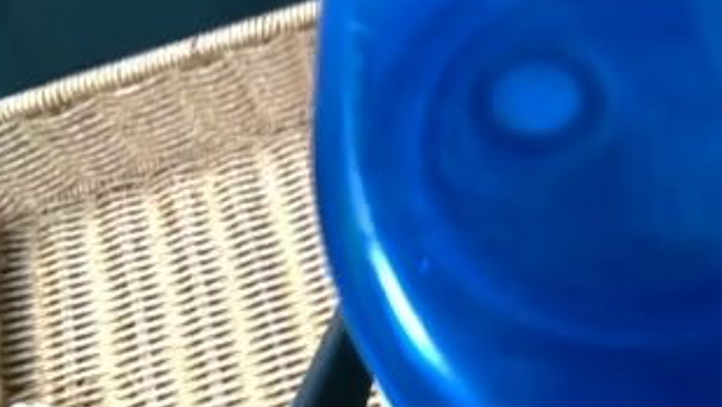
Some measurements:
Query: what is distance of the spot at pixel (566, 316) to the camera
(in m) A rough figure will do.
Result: 0.05 meters
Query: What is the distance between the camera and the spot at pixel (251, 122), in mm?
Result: 372 millimeters
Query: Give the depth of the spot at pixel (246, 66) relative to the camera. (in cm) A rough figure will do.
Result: 35 centimeters
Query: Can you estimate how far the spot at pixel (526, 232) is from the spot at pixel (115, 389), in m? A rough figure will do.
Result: 0.31 meters
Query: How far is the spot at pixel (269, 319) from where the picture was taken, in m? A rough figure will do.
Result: 0.33 meters
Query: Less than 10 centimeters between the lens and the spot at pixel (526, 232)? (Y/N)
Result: Y
